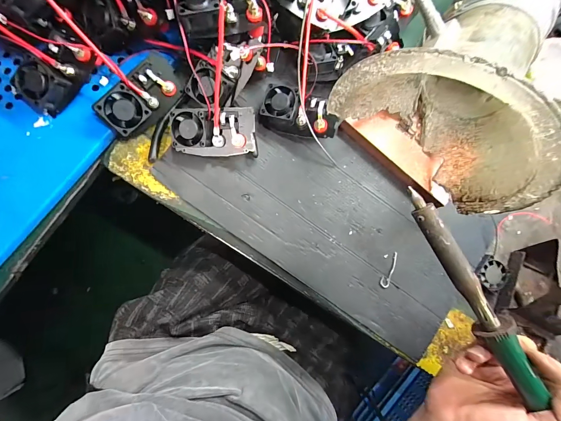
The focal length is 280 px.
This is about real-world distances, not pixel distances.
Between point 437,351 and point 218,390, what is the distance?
0.28 metres

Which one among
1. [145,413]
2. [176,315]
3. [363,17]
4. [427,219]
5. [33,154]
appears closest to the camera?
[427,219]

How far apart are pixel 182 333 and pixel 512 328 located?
0.37 meters

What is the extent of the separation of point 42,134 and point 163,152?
129 mm

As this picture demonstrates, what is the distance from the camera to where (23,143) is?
1.036 feet

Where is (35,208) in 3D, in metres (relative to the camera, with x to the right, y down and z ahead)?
(-0.272, -0.002, 0.313)

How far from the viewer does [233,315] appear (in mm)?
409

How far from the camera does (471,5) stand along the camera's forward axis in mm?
310

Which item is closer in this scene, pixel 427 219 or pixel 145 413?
pixel 427 219

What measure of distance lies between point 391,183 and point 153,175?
301mm

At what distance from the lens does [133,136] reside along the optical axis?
0.34m

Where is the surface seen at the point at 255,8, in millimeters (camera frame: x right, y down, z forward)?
(-25, -201, 286)

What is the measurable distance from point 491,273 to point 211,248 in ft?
1.31

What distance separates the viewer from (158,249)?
1148 millimetres

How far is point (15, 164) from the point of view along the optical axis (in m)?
0.31

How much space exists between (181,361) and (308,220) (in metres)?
0.25

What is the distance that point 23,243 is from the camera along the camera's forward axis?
0.32m

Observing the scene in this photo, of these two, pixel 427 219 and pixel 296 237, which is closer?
pixel 427 219

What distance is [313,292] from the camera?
354 mm

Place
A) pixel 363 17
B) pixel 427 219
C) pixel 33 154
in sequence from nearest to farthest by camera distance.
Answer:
pixel 427 219
pixel 33 154
pixel 363 17

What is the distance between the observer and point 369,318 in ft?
1.17

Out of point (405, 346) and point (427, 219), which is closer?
point (427, 219)

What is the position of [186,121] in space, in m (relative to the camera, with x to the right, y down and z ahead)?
(-0.105, -0.099, 0.318)
